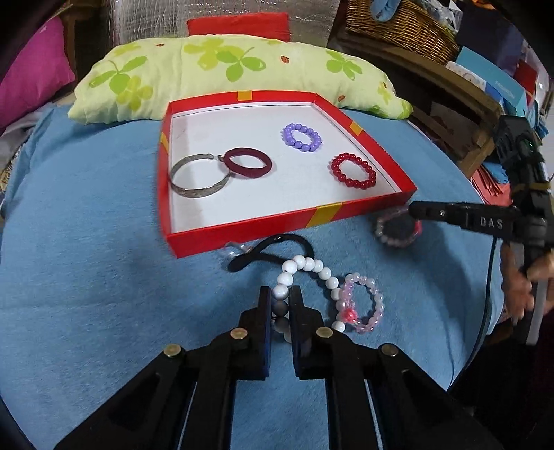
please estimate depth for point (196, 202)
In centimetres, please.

Estimated at 18.3 cm.

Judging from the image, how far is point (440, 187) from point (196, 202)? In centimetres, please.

Estimated: 39.4 cm.

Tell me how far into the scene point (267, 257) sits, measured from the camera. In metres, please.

Somewhere near 0.160 m.

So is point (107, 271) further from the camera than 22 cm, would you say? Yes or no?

no

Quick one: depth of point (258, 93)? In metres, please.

The camera is 0.301 m from point (258, 93).

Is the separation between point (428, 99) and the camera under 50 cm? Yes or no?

no

